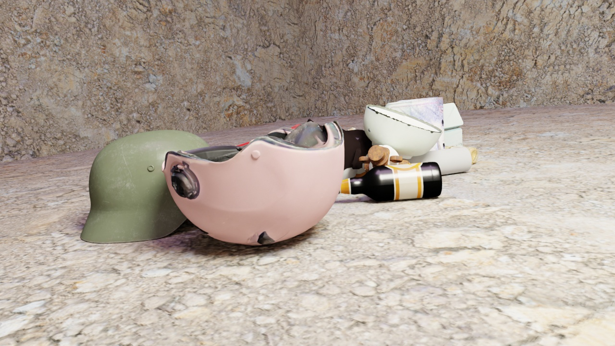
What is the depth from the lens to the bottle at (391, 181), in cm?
74.4
